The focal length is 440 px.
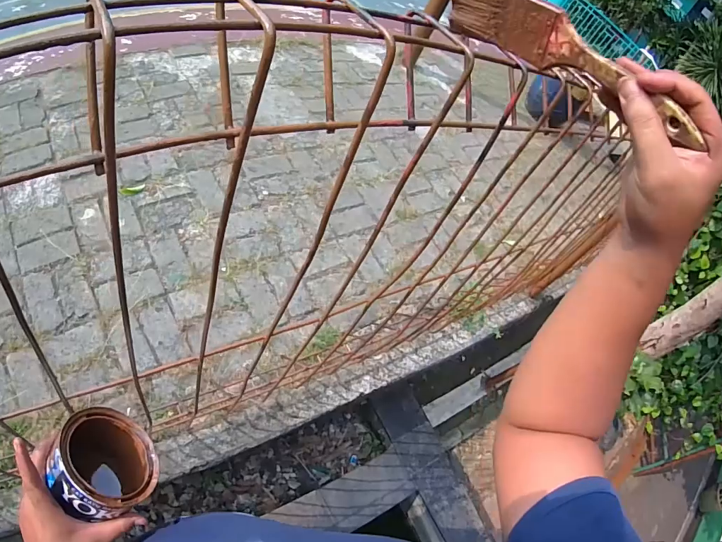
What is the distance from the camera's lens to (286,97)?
6.283ft

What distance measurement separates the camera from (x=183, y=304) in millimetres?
1185

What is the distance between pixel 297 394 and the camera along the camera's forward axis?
1.15 meters

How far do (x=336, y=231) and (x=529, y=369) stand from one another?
50.23 inches

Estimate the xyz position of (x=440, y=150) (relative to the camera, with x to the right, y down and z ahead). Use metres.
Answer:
(0.411, -0.613, 2.144)

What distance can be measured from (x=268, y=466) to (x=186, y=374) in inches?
21.90

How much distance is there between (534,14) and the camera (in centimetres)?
23.0

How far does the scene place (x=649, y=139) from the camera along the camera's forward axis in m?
0.20

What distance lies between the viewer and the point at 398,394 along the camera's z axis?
1.64 metres

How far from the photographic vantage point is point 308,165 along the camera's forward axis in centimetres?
171.1

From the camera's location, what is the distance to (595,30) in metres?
6.63

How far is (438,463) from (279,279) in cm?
97.4

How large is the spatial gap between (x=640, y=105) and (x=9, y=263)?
142.1 centimetres

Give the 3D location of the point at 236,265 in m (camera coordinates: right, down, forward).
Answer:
(-0.386, -0.020, 1.323)

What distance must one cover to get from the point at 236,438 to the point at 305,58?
76.43 inches

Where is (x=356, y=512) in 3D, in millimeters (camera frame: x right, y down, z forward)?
(4, 850, 1380)

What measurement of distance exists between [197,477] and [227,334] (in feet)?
1.74

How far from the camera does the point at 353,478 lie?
1405 millimetres
